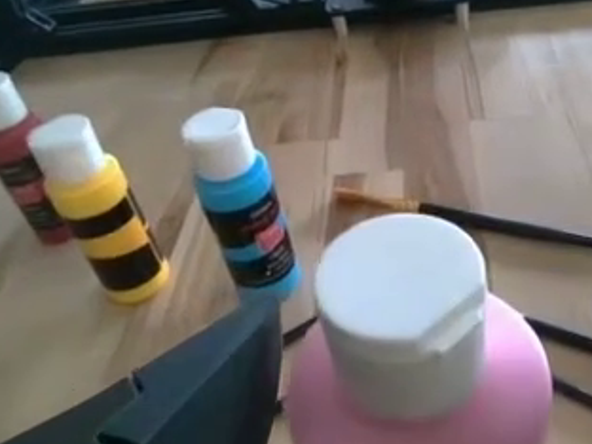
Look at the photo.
> Can you tell me which is farther away, point column 167, row 401 or point column 234, row 300?
point column 234, row 300
> Going by depth from the camera, is point column 369, row 160 the nearer one relative to point column 443, row 57?
yes
> How far is point column 283, row 38 from where the picture was taken? Use centimetres. Number only.
55.2
> Quick one: depth of point column 23, row 344? Use centimetres. Number only.
33.5
> is point column 129, row 222 closer than 74 cm to the camera
yes
> If you measured straight from point column 167, row 401 to point column 23, row 344 with a ruler, what would you get? Use centimetres. Number only.
29.5
> distance point column 129, row 222 and point column 234, row 300
Use centimetres. Number only.
6.4
